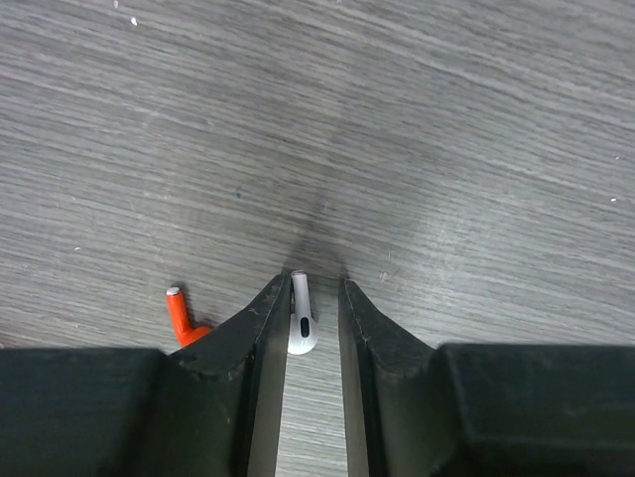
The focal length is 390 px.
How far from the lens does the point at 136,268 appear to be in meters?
0.147

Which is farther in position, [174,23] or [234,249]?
[234,249]

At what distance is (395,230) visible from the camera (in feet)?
0.462

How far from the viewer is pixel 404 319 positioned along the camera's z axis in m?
0.154

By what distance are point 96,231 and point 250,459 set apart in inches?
4.18

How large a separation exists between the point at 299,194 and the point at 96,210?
0.239ft

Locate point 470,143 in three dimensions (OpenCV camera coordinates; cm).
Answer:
(5.1, -3.2, 12.9)

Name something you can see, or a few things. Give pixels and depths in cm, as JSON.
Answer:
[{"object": "white earbud", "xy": [300, 320], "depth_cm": 14.2}, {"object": "red earbud", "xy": [181, 318], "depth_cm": 14.9}]

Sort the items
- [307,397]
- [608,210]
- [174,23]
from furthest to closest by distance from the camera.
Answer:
[307,397], [608,210], [174,23]

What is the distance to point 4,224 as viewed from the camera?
0.460 feet

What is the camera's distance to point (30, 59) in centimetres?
12.0

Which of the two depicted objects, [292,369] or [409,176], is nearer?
[409,176]

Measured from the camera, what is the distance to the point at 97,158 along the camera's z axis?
0.432ft

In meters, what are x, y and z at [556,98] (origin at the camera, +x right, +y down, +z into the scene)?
(0.077, -0.045, 0.124)

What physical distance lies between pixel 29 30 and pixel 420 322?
0.543 feet

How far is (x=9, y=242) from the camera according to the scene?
14.3cm

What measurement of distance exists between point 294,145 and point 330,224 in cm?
3.0

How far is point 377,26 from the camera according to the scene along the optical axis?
0.117m
